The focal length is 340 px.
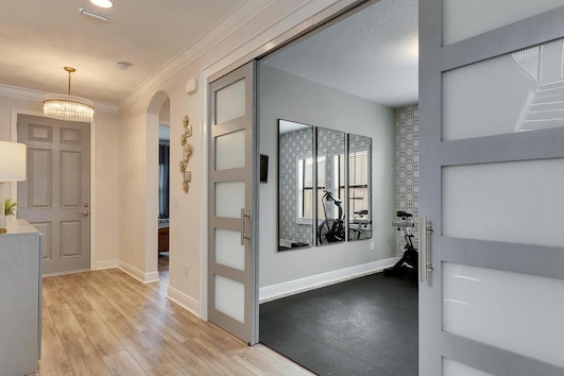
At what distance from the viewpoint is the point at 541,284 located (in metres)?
1.16

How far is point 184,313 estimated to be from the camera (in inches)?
135

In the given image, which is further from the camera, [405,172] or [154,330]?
[405,172]

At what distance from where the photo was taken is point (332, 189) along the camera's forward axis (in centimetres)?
461

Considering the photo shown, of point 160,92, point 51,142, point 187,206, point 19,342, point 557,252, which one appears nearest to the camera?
point 557,252

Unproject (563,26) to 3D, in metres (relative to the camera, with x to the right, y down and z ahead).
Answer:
(0.97, -0.56, 1.11)

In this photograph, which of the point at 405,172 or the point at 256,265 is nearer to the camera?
the point at 256,265

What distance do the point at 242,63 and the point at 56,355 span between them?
2644mm

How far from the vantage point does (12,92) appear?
16.2ft

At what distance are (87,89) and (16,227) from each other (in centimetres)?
290

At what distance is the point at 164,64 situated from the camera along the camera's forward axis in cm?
396

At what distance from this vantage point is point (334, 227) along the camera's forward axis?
182 inches

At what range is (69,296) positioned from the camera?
4.06m

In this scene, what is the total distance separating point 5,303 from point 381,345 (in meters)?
2.64

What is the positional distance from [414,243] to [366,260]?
88 cm

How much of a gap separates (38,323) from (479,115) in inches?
116

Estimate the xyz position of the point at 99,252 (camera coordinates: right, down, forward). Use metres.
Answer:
(-2.89, 1.03, 5.53)

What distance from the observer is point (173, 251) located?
3.90 metres

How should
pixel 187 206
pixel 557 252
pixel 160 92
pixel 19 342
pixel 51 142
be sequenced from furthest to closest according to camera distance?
pixel 51 142, pixel 160 92, pixel 187 206, pixel 19 342, pixel 557 252

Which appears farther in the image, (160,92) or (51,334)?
(160,92)

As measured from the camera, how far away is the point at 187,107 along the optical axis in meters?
3.68

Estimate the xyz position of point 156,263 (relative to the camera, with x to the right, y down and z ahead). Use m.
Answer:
(-1.74, 1.06, 4.81)

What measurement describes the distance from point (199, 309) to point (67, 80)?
3447mm
